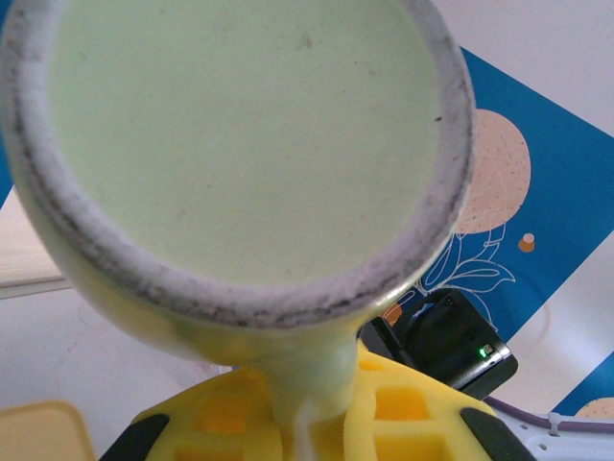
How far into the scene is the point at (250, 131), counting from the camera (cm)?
5.2 cm
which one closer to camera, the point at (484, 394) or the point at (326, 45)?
the point at (326, 45)
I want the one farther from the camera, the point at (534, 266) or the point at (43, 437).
the point at (534, 266)
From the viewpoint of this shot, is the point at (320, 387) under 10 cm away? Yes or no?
yes
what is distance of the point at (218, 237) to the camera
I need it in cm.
4.8 cm
